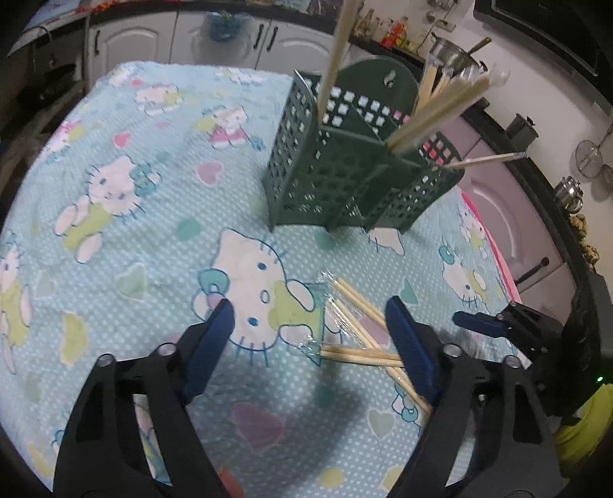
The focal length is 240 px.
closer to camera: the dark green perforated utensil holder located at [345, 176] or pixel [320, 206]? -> the dark green perforated utensil holder located at [345, 176]
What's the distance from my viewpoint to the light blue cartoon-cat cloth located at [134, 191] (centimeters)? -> Looks like 17.5 centimeters.
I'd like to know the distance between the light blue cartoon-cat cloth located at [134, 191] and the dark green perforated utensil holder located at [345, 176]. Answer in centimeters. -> ~19.2 centimeters
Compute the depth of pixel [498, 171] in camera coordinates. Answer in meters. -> Maybe 0.431 meters.
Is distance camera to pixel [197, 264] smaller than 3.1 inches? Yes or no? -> no
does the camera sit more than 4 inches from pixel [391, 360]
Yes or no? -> yes
